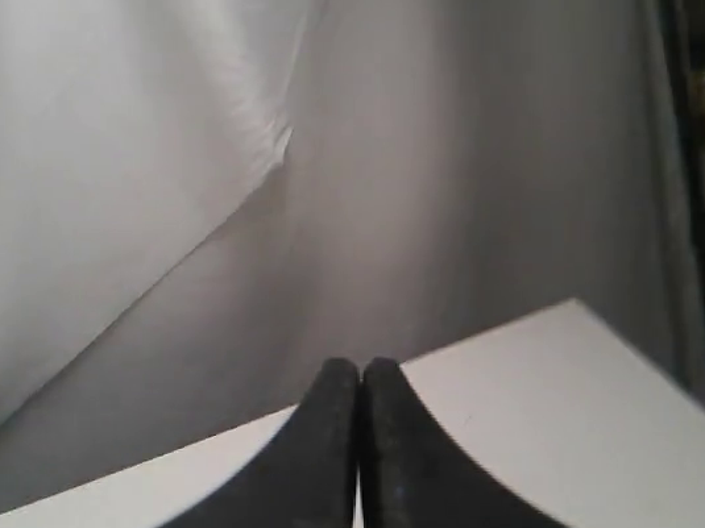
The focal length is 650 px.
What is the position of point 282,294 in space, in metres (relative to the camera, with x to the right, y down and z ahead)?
(-0.096, 0.042, 0.896)

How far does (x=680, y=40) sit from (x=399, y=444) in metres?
0.94

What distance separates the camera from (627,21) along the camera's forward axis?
2.768ft

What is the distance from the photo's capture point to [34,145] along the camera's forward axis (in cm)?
75.1

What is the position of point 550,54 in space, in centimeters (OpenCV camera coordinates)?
(25.3, -26.9, 83.5)

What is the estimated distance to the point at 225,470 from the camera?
622 millimetres

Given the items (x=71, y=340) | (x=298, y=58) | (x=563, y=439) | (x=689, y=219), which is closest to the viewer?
(x=563, y=439)

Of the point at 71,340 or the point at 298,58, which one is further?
the point at 71,340

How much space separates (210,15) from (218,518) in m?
0.75

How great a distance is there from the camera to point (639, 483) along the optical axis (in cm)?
47.2

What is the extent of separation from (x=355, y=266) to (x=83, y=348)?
374mm

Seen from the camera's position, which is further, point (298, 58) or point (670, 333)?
point (670, 333)

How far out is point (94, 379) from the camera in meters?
0.88

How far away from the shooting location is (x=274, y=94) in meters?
0.79

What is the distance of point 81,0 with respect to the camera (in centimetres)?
70.0

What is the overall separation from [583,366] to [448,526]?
1.912ft

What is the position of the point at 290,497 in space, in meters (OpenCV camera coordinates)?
(-0.007, 0.025, 0.070)

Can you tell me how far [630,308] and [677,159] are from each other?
228 millimetres

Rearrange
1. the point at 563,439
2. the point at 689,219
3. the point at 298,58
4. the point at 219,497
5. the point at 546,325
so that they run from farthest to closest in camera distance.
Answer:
the point at 689,219 → the point at 298,58 → the point at 546,325 → the point at 563,439 → the point at 219,497

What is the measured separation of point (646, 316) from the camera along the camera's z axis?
39.42 inches

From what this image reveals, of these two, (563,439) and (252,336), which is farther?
(252,336)

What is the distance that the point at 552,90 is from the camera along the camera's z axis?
2.795ft

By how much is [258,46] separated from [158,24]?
11.3cm
